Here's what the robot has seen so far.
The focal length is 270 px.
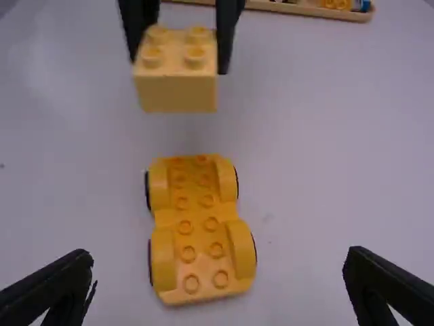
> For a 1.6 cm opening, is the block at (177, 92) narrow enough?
no
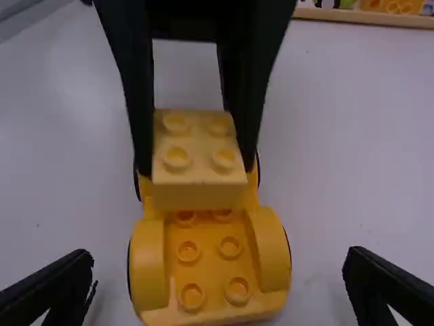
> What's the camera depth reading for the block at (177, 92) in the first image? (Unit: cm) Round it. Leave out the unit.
10
